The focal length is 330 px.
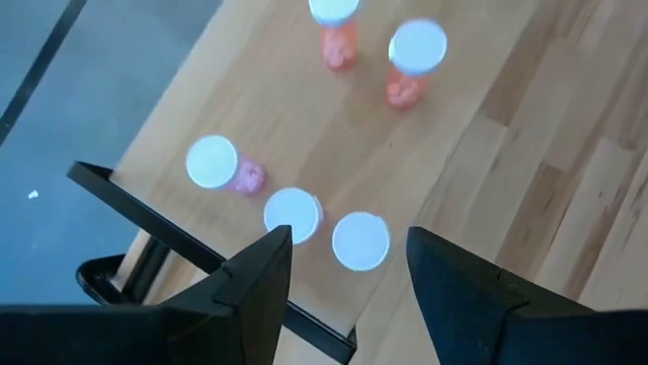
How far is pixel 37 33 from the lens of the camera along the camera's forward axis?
1.422 metres

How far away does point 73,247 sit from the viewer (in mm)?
1295

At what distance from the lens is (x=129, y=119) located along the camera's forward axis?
133.0 cm

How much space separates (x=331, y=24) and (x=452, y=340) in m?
0.155

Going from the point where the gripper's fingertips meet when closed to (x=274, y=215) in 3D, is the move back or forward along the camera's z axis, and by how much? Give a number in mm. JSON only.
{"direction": "forward", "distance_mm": 46}

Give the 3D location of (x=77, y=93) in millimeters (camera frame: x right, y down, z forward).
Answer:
(-1050, -386, 1369)

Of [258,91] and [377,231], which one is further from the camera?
[258,91]

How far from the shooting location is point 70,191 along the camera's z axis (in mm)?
1323

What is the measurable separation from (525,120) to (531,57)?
72 mm

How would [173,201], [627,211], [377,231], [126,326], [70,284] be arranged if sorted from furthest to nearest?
1. [70,284]
2. [627,211]
3. [173,201]
4. [377,231]
5. [126,326]

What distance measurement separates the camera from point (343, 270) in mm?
209

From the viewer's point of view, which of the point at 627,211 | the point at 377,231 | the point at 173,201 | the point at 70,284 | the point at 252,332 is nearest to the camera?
the point at 252,332

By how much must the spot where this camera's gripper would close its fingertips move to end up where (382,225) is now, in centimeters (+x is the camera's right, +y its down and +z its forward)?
(1.5, -0.1, 4.0)

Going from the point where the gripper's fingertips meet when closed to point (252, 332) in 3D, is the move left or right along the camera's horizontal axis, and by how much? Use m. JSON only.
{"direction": "left", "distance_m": 0.024}

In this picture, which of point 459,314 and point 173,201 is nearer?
point 459,314

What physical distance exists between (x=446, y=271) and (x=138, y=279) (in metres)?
0.378

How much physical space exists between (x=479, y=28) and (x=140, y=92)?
56.80 inches

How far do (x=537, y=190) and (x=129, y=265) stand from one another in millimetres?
459

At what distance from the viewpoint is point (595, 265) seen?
332 millimetres

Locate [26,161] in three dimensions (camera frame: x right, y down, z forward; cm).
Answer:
(-125.2, -9.8, 135.7)

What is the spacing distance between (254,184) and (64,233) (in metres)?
1.504

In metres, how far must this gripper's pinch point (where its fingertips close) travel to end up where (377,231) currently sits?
0.042

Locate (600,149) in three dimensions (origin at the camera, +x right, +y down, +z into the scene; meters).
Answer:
(0.290, -0.038, 0.342)

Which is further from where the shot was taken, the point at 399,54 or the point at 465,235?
the point at 465,235

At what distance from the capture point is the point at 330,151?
218mm

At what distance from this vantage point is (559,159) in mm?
346

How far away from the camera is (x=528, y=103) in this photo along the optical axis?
0.355 meters
